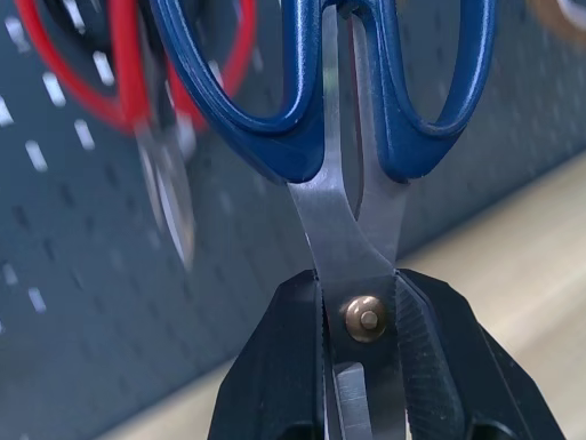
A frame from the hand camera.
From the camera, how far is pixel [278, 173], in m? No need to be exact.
0.08 meters.
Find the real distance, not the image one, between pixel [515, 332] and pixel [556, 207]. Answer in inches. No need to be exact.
5 inches.
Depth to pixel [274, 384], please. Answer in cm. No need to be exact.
6 centimeters.
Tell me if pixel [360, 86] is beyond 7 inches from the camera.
No.
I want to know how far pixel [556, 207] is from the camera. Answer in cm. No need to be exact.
37 centimeters.
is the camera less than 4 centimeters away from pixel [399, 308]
No.
